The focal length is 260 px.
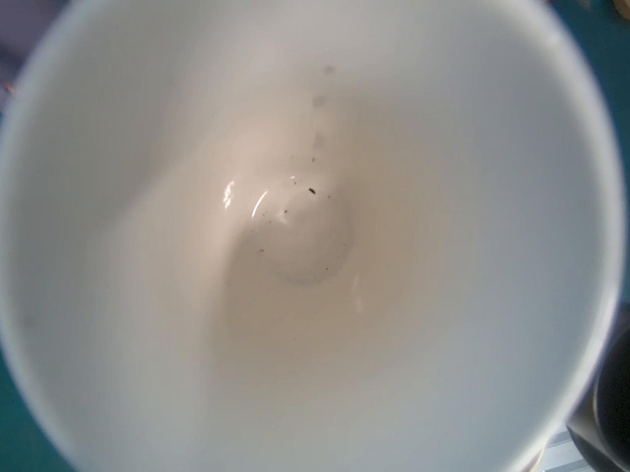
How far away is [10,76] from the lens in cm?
16.3

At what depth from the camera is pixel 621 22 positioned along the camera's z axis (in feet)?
0.847

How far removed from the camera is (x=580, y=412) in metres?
0.146

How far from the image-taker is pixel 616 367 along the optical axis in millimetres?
142

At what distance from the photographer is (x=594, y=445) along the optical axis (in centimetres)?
14.3

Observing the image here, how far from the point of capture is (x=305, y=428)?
53 millimetres

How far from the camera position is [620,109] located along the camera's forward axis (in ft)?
0.838

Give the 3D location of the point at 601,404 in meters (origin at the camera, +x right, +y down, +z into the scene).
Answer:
(0.153, 0.084, 0.139)

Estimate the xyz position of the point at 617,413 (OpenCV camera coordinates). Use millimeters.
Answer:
(162, 88, 139)

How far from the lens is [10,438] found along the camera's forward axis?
0.678 ft

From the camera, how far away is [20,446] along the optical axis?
207 mm

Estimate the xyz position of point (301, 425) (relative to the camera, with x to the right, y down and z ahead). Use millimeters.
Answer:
(-3, 38, 54)
